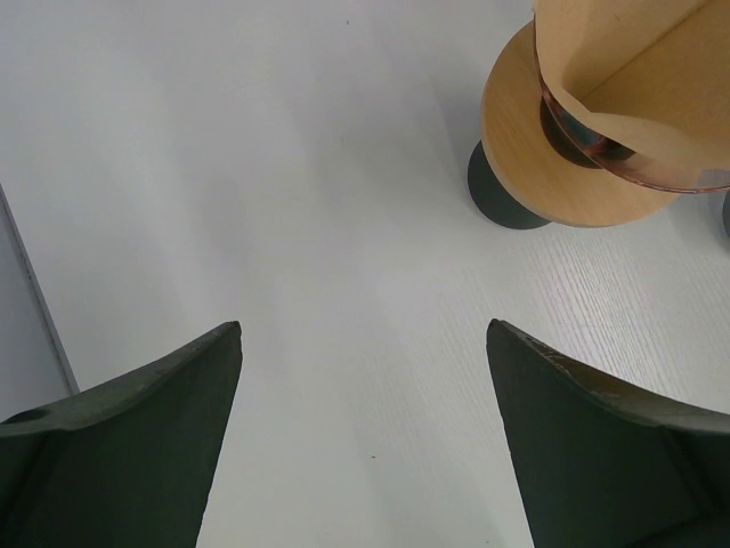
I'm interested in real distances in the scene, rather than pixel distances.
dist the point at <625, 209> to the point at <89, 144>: 42.0 cm.
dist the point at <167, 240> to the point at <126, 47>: 17.5 cm.
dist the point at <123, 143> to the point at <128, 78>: 5.8 cm.
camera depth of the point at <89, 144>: 38.8 cm.
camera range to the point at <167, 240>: 38.5 cm.
